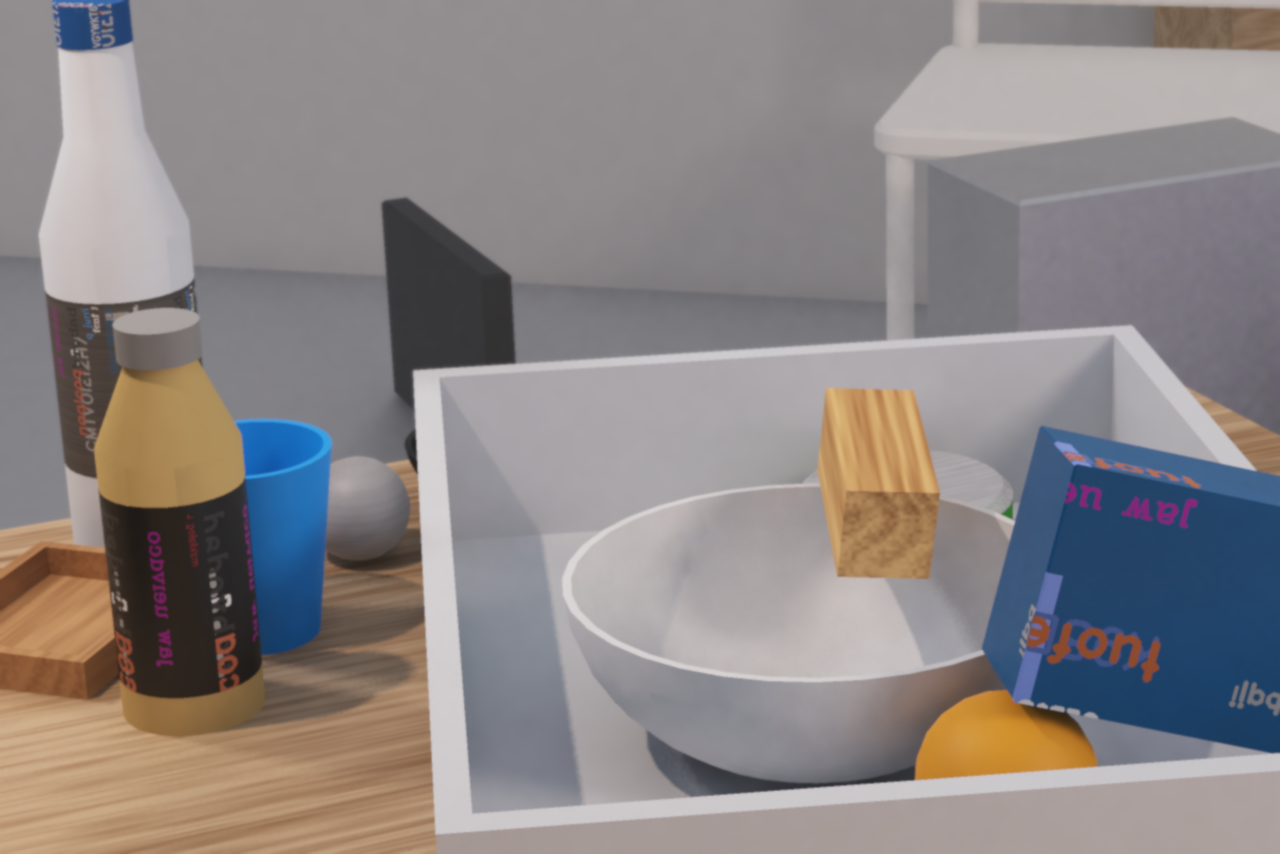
Input: What distance is the tray @ (57, 622) from the camera at?
(A) 108.1 cm
(B) 52.0 cm
(C) 466.2 cm
(D) 224.4 cm
Output: A
Input: Which of the ball @ (365, 509) or pixel (48, 429) is the shorter distance from the camera?
(A) pixel (48, 429)
(B) the ball @ (365, 509)
Output: B
Input: Is the bottle @ (177, 535) nearer to the camera than pixel (1186, 216), or the other way round?
(A) pixel (1186, 216)
(B) the bottle @ (177, 535)
Output: B
Input: How far off is pixel (477, 778) from whoever took this picture?
(A) 199.5 cm
(B) 94.3 cm
Output: B
Input: Estimate depth: pixel (716, 398).
(A) 113.6 cm
(B) 199.7 cm
(C) 64.6 cm
Output: A
Input: Which of pixel (1031, 125) and the bowl @ (783, 620) is at the greater distance from the camera?
(A) pixel (1031, 125)
(B) the bowl @ (783, 620)
Output: A
Input: Estimate how far from the lens pixel (636, 794) is.
(A) 92.8 cm
(B) 133.3 cm
Output: A
Input: Straight-line distance, the bowl @ (783, 620) to the tray @ (57, 622)?
(A) 28.8 cm
(B) 135.4 cm
(C) 48.3 cm
(D) 80.9 cm
Output: A
